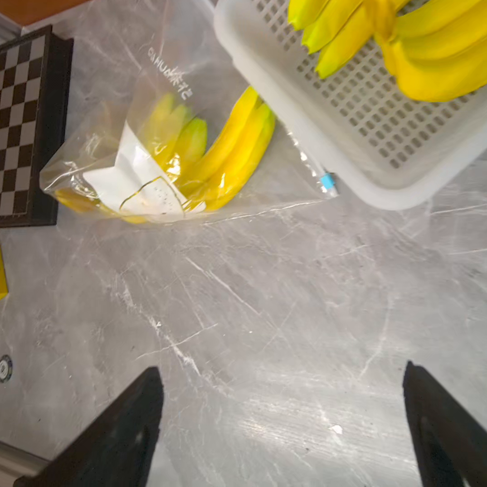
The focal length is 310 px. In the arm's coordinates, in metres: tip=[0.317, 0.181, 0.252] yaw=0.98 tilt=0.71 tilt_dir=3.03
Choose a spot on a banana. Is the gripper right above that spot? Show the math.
Banana: pixel (236, 146)
Where the gripper would land: (373, 299)
Offset right in the picture: about -0.141 m
Offset up in the picture: about 0.157 m
Picture right, in the arm's axes = (cos(yaw), sin(yaw)) = (cos(0.98), sin(0.98)) = (0.557, 0.830)
Picture up, in the arm's axes = (-sin(yaw), cos(yaw)) = (-0.830, 0.557)
Move = offset right * picture right + offset up * picture up = -0.141 * (0.557, 0.830) + 0.157 * (-0.830, 0.557) = (-0.209, -0.030) m
Target = tip + move = (0.317, 0.181) + (-0.209, -0.030) = (0.108, 0.151) m
Length of the move = sqrt((-0.209)^2 + (-0.030)^2) = 0.211 m
Lined up (within 0.02 m)? 0.211 >= 0.02, so no
